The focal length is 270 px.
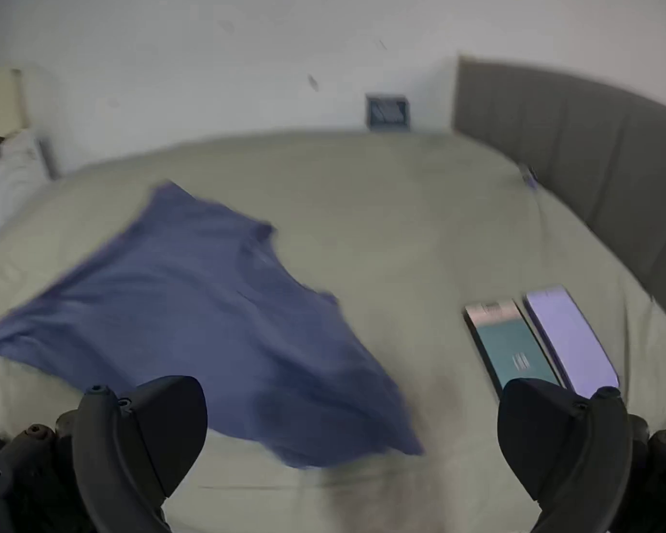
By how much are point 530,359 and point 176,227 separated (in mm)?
547

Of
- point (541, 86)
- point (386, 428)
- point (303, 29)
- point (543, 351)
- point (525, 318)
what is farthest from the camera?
point (303, 29)

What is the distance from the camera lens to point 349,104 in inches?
38.74

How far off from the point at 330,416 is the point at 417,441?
0.08m

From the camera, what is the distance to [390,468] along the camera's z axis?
0.18m

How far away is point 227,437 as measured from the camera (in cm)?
20.0

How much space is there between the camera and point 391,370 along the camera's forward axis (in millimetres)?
245

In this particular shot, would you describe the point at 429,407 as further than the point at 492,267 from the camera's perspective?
No

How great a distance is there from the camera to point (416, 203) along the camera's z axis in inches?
17.93

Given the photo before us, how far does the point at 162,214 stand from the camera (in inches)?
18.33

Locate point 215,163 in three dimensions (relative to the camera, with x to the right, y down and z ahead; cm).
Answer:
(-32.2, -27.3, 66.5)

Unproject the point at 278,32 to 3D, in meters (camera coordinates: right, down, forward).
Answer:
(-0.228, -0.890, 0.784)

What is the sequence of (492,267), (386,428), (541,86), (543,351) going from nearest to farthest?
(386,428)
(543,351)
(492,267)
(541,86)

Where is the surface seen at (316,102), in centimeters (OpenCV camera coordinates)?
(-7.7, -66.1, 97.9)

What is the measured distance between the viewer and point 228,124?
3.341 ft

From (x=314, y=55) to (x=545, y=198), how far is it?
95.0 cm

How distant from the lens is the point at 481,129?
2.455 ft

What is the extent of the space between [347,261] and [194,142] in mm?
907

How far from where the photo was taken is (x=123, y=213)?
1.602 ft

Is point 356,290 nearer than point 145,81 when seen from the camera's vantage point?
Yes

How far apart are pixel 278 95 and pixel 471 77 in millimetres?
759

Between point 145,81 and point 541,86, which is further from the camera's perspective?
point 145,81

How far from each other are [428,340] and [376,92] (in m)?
1.04
